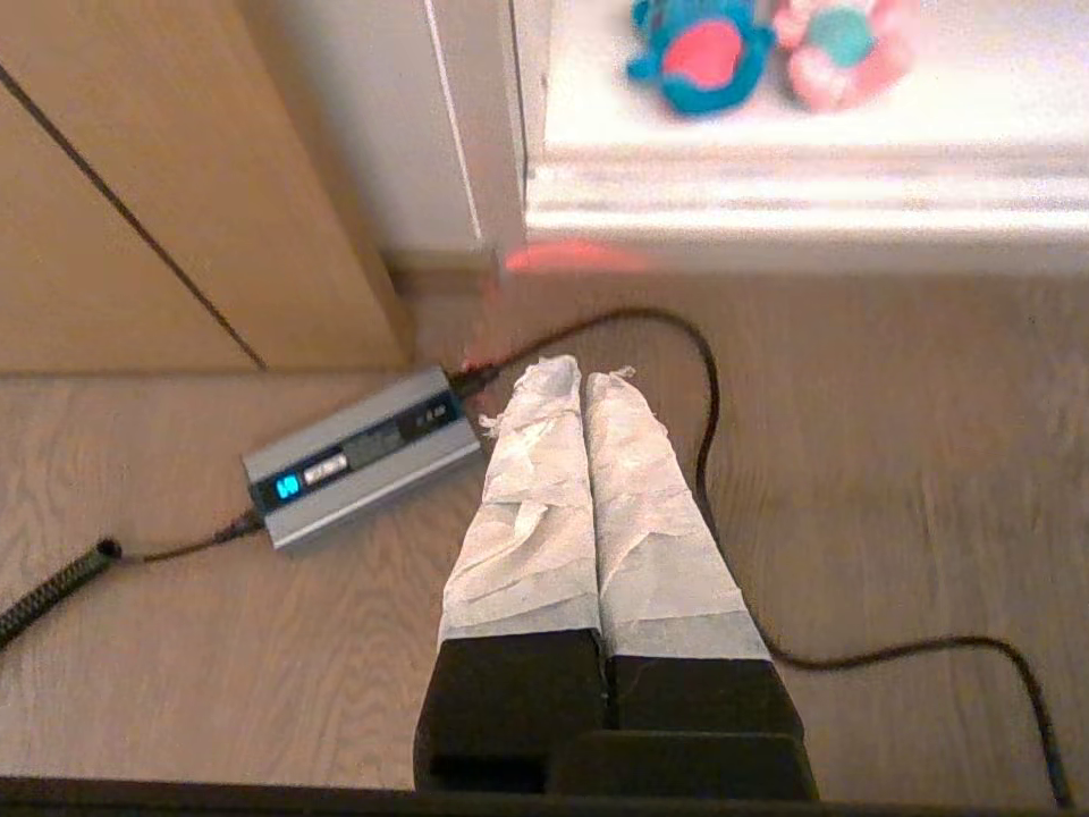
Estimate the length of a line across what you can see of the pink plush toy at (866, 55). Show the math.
Real span ≈ 11.6 cm
Edge pixels: (791, 55), (913, 55)
Span in pixels = 913 − 791 = 122 px
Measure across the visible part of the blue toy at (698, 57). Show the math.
Real span ≈ 13.6 cm
Edge pixels: (635, 57), (766, 57)
Span in pixels = 766 − 635 = 131 px
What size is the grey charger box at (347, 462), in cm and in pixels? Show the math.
Real span ≈ 22.6 cm
Edge pixels: (256, 508), (461, 406)
Span in pixels = √((461 − 256)² + (508 − 406)²) = 229 px
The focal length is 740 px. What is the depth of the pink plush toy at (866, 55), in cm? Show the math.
Depth = focal length × real span / span in pixels = 740 × 11.6 / 122 = 70.4 cm
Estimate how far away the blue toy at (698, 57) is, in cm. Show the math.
Depth = focal length × real span / span in pixels = 740 × 13.6 / 131 = 76.8 cm
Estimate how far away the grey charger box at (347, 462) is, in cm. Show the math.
Depth = focal length × real span / span in pixels = 740 × 22.6 / 229 = 73.0 cm
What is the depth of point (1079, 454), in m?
0.724
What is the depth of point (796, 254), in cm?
80.8
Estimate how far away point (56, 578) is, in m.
0.753
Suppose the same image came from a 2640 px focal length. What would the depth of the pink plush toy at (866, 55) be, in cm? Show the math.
Depth = focal length × real span / span in pixels = 2640 × 11.6 / 122 = 251.0 cm
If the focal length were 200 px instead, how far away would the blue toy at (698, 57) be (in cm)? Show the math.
Depth = focal length × real span / span in pixels = 200 × 13.6 / 131 = 20.8 cm
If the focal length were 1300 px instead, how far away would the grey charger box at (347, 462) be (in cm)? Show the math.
Depth = focal length × real span / span in pixels = 1300 × 22.6 / 229 = 128.3 cm
